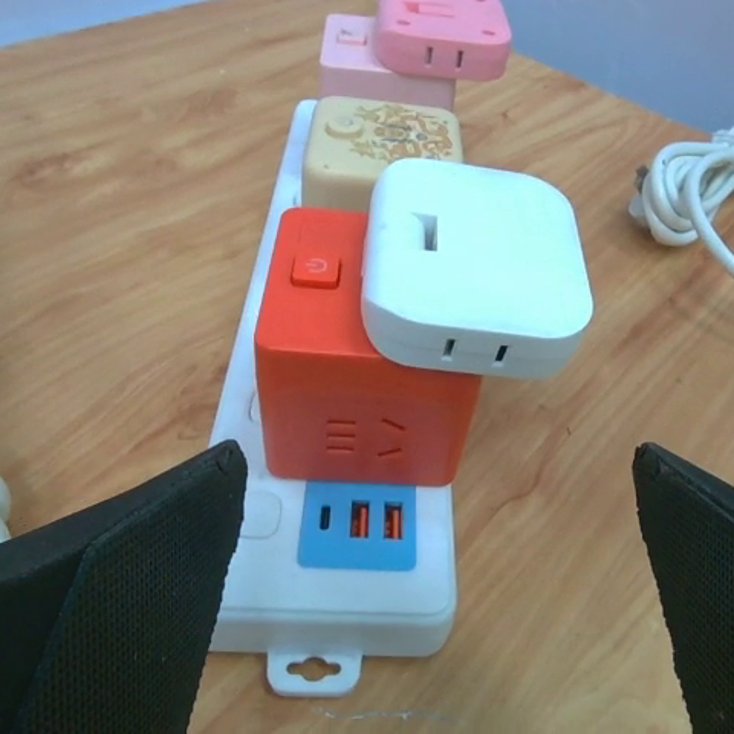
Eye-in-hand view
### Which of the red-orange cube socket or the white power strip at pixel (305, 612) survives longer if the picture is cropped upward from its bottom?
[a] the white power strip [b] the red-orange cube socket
[b] the red-orange cube socket

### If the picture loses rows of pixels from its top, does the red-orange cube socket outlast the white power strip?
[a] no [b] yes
[a] no

